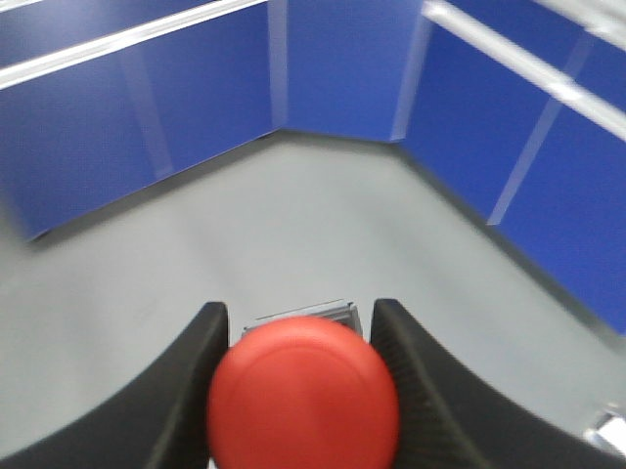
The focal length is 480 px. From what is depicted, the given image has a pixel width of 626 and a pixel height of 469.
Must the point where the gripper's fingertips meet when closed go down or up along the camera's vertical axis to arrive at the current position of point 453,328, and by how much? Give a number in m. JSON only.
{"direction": "down", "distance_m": 0.244}

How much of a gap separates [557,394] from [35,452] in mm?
1222

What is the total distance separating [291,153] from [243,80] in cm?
24.5

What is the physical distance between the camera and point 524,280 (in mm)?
1244

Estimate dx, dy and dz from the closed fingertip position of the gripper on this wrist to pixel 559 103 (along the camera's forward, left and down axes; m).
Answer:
(0.909, -0.545, -0.264)

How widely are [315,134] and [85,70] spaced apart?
0.706m

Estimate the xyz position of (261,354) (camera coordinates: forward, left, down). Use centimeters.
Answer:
(9.1, 0.8, 2.7)

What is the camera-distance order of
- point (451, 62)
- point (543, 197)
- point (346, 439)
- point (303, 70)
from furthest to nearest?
1. point (303, 70)
2. point (451, 62)
3. point (543, 197)
4. point (346, 439)

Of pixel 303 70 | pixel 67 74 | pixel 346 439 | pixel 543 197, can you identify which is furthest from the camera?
pixel 303 70

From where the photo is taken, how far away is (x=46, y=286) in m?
1.222

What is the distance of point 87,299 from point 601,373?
1.217 meters

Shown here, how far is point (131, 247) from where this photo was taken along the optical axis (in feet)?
4.245

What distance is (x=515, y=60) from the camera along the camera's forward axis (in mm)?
1103

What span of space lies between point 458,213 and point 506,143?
0.882 feet

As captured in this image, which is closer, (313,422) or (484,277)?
(313,422)

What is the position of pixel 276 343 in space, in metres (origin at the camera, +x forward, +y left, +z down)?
(0.093, 0.005, 0.025)

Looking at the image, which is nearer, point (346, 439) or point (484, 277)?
point (346, 439)

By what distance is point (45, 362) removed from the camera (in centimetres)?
110.3

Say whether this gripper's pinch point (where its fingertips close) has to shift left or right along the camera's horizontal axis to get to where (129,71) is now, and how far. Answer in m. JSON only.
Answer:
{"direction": "left", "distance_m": 0.394}

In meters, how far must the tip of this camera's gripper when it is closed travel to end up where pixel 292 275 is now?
1.103

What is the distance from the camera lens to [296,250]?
1.226 meters

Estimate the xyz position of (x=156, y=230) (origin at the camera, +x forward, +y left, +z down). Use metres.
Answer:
(1.325, 0.400, 0.046)

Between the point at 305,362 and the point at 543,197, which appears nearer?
the point at 305,362

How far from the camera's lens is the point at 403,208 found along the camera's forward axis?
1388mm

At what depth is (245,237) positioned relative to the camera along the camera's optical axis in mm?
1268

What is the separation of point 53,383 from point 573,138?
1.245 meters

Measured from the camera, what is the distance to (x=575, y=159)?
1046 millimetres
